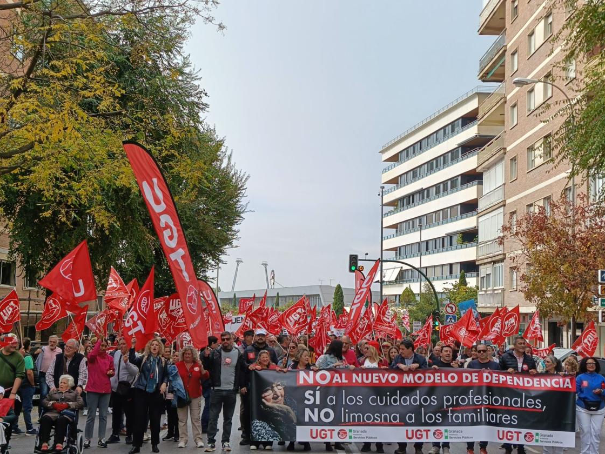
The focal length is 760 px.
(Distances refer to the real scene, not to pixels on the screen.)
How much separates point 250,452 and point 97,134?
9.27 m

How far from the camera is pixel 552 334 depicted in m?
38.9

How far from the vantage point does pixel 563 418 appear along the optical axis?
36.6 feet

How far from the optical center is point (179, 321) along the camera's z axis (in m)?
21.3

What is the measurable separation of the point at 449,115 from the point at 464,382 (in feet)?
208

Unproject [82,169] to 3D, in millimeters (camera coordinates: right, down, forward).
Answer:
(-5262, -1378, 18189)

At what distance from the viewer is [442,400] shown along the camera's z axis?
11.4 meters

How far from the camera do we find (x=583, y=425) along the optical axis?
11.2m

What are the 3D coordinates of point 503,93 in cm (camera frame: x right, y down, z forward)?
(1236, -824, 4668)

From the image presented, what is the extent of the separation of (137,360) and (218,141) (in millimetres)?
27176

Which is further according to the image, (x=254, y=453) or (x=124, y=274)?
(x=124, y=274)

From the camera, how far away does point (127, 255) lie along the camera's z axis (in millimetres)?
28005

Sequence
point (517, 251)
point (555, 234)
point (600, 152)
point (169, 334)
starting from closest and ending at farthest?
point (600, 152) < point (169, 334) < point (555, 234) < point (517, 251)

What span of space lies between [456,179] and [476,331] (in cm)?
5048

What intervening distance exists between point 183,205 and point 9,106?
1538cm

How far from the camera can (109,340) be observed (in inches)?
826

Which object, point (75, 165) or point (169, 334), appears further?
point (169, 334)

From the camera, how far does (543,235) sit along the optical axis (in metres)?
27.0

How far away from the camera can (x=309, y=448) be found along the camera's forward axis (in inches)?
471

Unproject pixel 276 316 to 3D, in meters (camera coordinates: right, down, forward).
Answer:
(-0.92, 3.22, 27.19)

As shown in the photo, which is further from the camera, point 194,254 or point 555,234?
point 194,254

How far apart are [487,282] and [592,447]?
3802 cm

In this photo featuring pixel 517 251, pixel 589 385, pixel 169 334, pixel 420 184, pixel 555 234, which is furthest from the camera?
pixel 420 184
